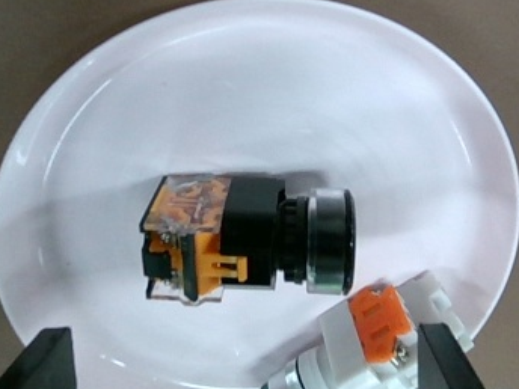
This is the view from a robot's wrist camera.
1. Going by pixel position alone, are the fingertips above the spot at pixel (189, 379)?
Yes.
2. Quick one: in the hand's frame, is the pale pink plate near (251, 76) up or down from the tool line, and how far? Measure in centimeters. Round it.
You'd move 7 cm up.
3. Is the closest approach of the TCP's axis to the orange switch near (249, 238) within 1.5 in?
Yes
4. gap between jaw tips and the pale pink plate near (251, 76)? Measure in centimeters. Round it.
Estimated at 8 cm.
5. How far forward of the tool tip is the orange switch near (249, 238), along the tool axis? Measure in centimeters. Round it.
2 cm from the fingertips.
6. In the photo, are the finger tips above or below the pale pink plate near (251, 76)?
In the photo, the finger tips are below the pale pink plate near (251, 76).
